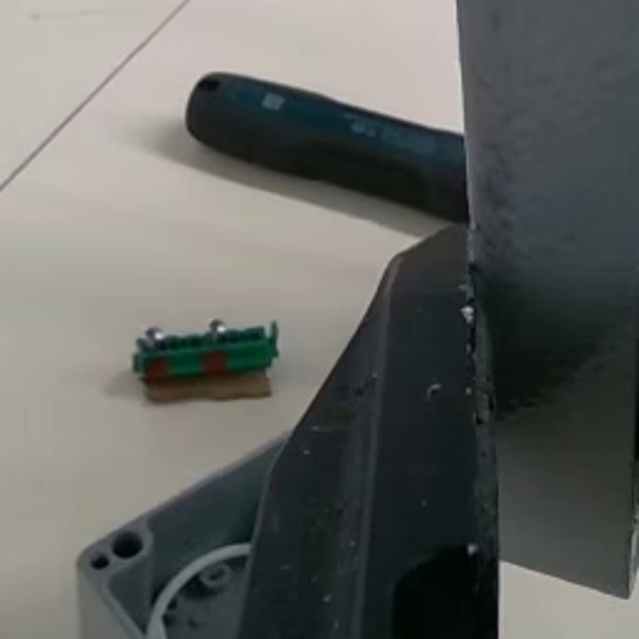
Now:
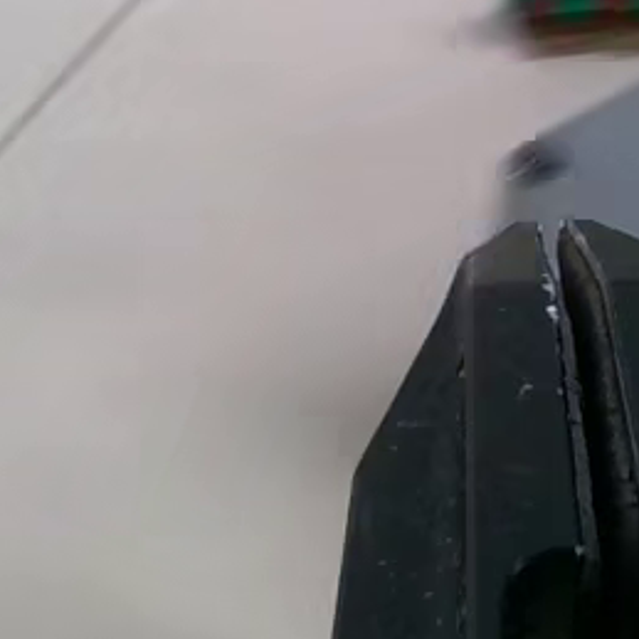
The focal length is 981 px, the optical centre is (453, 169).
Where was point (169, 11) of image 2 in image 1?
out of view
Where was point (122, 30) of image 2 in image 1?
out of view
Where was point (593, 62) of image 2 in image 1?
[196, 408]
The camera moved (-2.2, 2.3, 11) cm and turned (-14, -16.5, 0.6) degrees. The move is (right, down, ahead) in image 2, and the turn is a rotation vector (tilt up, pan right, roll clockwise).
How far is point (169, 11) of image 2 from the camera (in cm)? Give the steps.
Same point in image 1: out of view, so can't triangulate
Depth: about 25.1 cm
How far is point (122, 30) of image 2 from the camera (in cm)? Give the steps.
Same point in image 1: out of view, so can't triangulate
Depth: about 24.6 cm
